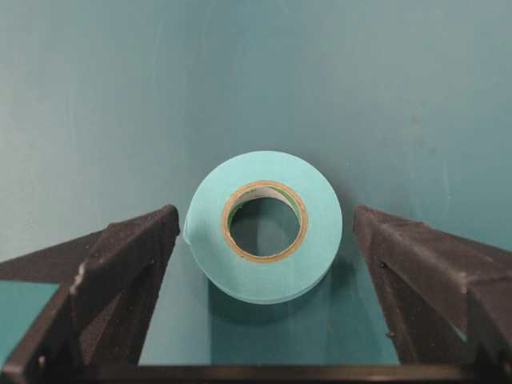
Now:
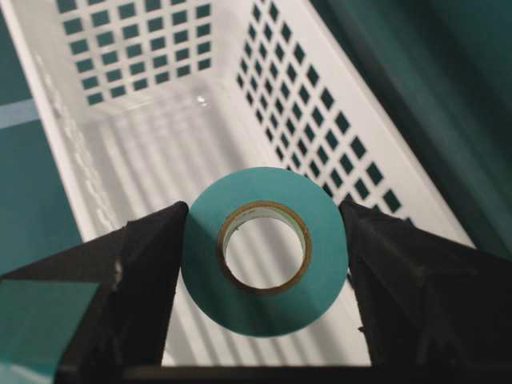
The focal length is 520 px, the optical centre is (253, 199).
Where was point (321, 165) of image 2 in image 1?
out of view
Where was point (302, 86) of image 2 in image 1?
out of view
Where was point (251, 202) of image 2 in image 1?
moved
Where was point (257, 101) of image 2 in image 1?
out of view
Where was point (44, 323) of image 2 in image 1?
on the gripper
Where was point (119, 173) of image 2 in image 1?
out of view
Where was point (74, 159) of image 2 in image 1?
out of view
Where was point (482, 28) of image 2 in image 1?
out of view
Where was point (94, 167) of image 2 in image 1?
out of view
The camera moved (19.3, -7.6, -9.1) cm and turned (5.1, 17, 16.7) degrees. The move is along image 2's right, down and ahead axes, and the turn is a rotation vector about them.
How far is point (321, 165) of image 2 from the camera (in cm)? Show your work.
In image 1: out of view, so can't triangulate
Depth by eye: about 29.3 cm
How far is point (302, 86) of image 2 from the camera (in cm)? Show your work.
In image 1: out of view, so can't triangulate
Depth by eye: about 28.3 cm
